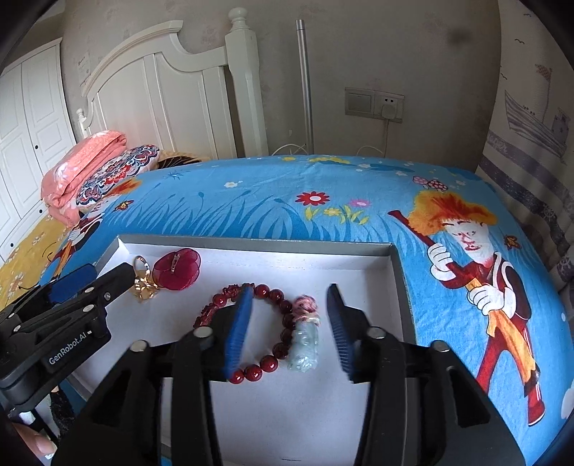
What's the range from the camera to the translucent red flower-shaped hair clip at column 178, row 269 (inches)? Approx. 6.8 inches.
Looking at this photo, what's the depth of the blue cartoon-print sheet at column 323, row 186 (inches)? Approx. 11.5 inches.
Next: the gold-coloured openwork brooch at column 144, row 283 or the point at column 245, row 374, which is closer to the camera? The point at column 245, row 374.
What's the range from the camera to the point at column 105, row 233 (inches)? Approx. 10.3 inches.
